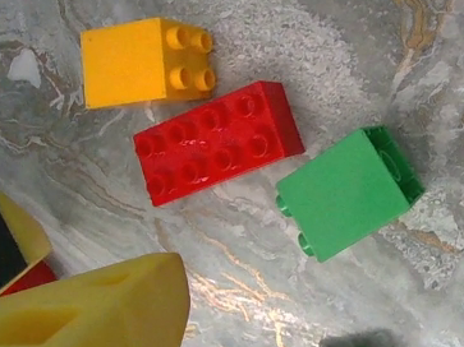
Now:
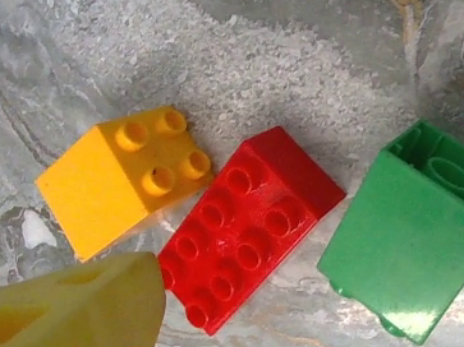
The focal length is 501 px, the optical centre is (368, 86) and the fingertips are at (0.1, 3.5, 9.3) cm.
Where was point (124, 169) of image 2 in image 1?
[164, 58]
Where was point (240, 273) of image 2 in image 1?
[209, 169]
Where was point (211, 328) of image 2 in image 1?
[161, 200]
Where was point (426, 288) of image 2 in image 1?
[343, 228]
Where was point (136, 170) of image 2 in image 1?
[169, 63]
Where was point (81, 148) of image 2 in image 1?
[137, 28]
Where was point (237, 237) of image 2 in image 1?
[219, 143]
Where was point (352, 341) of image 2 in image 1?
[253, 256]
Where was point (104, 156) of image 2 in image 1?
[153, 42]
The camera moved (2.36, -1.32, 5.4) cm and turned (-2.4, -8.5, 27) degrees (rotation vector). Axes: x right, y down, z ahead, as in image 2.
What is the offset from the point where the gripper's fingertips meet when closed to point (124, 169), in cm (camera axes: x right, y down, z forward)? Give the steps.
In image 1: (164, 58)
Lens distortion: small
Without the rotation = (164, 58) rotated by (2.4, 8.5, -27) degrees = (248, 114)
Disparity in x = 248 - 124 = 124 px
Pixels from centre = 248 - 368 = -120 px
Depth = (focal length * move right - pixels from centre * move ahead) / disparity = (501 * 2.36 - (-120) * 5.4) / 124 = (1182.36 - (-648)) / 124 = 1830.36 / 124 = 14.8 cm
Right of the camera = (x - centre x) * depth / focal length = (124 - 368) * 14.8 / 501 = -7.2 cm
Down from the camera = (y - centre y) * depth / focal length = (169 - 86) * 14.8 / 501 = 2.5 cm
Offset = (right, down, depth) - fingertips = (-7.2, 2.5, 14.8) - (0.1, 3.5, 9.3) = (-7.3, -1.0, 5.5) cm
Between the fingers? no
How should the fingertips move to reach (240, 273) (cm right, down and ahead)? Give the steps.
In image 1: (209, 169)
Lens distortion: small
Without the rotation = (209, 169) rotated by (2.4, 8.5, -27) degrees = (334, 190)
Disparity in x = 334 - 240 = 94 px
Pixels from centre = 334 - 368 = -34 px
Depth = (focal length * move right - pixels from centre * move ahead) / disparity = (501 * 2.36 - (-34) * 5.4) / 94 = (1182.36 - (-183.6)) / 94 = 1365.96 / 94 = 14.5 cm
Right of the camera = (x - centre x) * depth / focal length = (240 - 368) * 14.5 / 501 = -3.7 cm
Down from the camera = (y - centre y) * depth / focal length = (273 - 86) * 14.5 / 501 = 5.4 cm
Offset = (right, down, depth) - fingertips = (-3.7, 5.4, 14.5) - (0.1, 3.5, 9.3) = (-3.8, 1.9, 5.2) cm
Between the fingers? no
